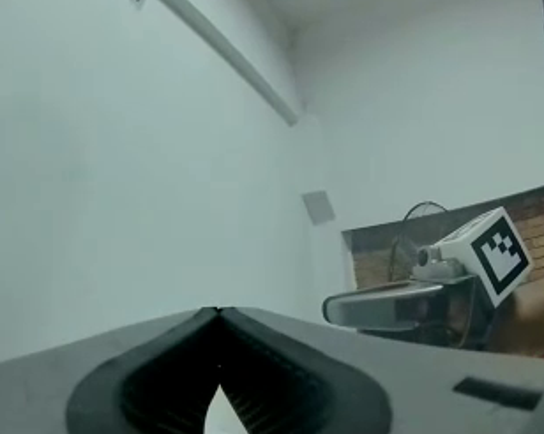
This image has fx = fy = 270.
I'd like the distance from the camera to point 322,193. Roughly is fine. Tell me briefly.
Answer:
The range from the camera to point 322,193 is 1.6 m.
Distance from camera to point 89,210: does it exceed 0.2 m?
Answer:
yes
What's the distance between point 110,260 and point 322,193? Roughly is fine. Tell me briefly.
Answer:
The distance separating point 110,260 and point 322,193 is roughly 1.3 m.
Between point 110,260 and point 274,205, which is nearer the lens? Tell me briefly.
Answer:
Of point 274,205 and point 110,260, the lower depth value goes to point 110,260.
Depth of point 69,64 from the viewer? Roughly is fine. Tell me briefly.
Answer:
Relative to the camera, point 69,64 sits at a depth of 0.4 m.
